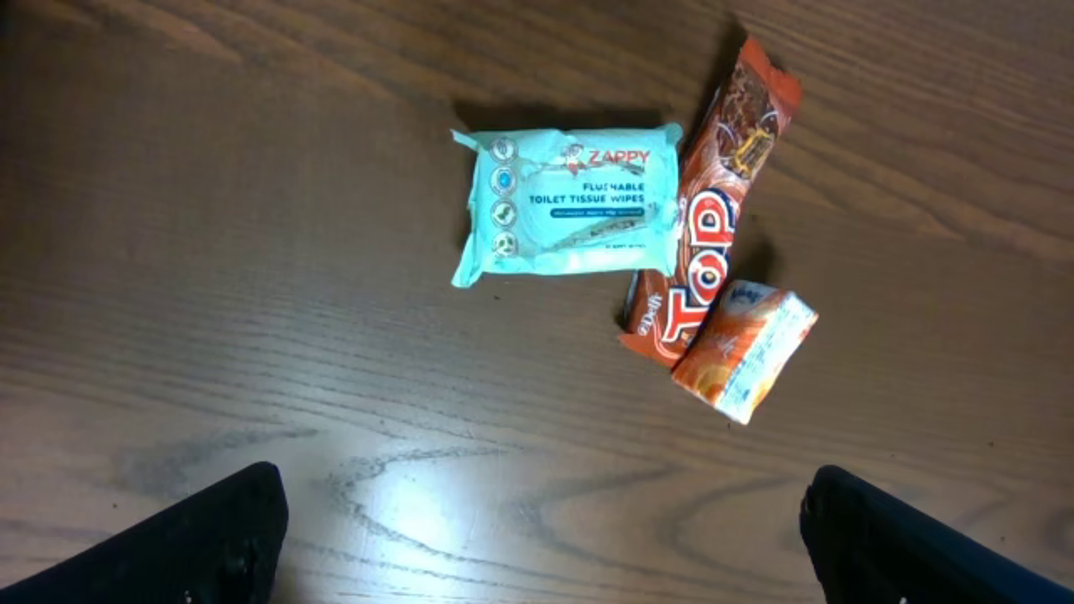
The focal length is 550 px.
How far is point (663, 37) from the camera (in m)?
0.30
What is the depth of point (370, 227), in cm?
28.5
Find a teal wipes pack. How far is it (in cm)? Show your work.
Pixel: (573, 193)
Endpoints: (471, 209), (675, 202)
Apparent size = √((675 − 471)² + (209 − 202)²) = 204 px
Real size ≈ 10.7 cm
Distance = focal length × real size / apparent size = 550 × 10.7 / 204 = 28.8 cm
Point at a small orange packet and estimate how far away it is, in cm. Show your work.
Pixel: (762, 319)
Endpoints: (707, 400), (781, 290)
Apparent size = √((781 − 707)² + (400 − 290)²) = 133 px
Real size ≈ 7.0 cm
Distance = focal length × real size / apparent size = 550 × 7.0 / 133 = 28.9 cm
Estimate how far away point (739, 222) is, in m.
0.33
